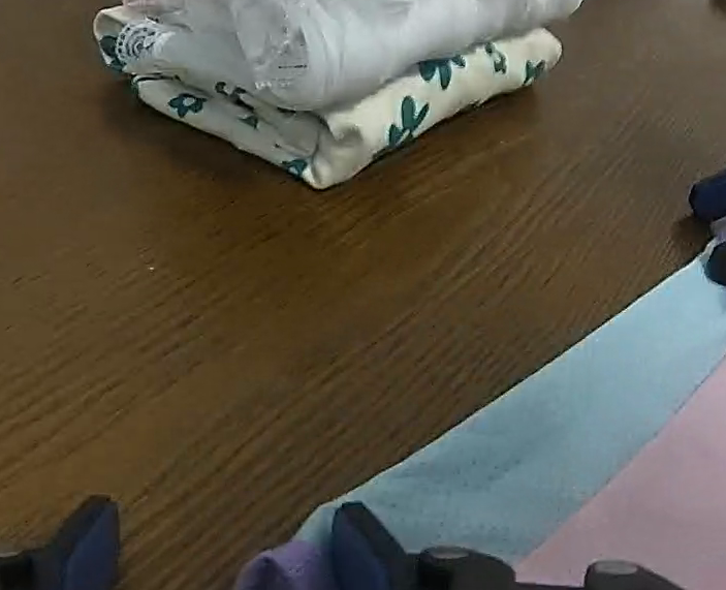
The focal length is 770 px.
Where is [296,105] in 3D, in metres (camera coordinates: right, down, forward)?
(-0.021, -0.063, 0.251)

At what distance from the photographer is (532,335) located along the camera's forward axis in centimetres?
24.5

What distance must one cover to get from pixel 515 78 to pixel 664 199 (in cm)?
9.0

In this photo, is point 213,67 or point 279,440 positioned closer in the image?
point 279,440

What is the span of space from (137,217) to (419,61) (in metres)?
0.118

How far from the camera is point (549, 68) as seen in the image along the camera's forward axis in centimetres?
38.9

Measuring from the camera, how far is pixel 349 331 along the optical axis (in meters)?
0.231

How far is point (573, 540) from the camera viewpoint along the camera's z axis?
0.608ft

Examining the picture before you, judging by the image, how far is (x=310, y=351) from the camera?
222 mm

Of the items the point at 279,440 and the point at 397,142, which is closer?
the point at 279,440

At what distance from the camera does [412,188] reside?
0.297 m

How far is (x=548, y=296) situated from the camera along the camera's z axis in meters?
0.262

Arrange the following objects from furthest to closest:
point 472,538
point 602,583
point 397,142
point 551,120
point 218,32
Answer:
point 551,120
point 397,142
point 218,32
point 472,538
point 602,583

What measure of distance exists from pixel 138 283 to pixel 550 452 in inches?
5.18

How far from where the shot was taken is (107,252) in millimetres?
239

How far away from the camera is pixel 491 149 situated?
1.094ft

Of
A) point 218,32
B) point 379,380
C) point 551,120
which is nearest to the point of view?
point 379,380

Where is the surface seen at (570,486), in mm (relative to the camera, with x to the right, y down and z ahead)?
(57, 50, 199)

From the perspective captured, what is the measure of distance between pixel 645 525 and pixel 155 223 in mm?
181

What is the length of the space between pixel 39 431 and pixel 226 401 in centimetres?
5.0

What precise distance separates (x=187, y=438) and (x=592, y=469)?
110mm

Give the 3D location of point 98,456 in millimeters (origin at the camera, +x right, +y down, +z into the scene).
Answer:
(-65, 40, 180)

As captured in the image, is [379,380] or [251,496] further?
[379,380]
